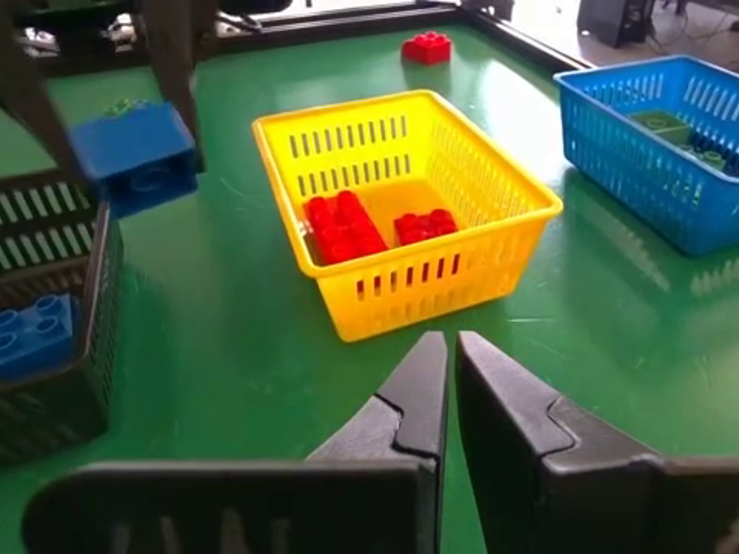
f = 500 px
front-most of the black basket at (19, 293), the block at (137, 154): the block
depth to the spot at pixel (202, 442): 0.20 m
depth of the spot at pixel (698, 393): 0.20 m
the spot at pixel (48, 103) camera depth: 0.16 m
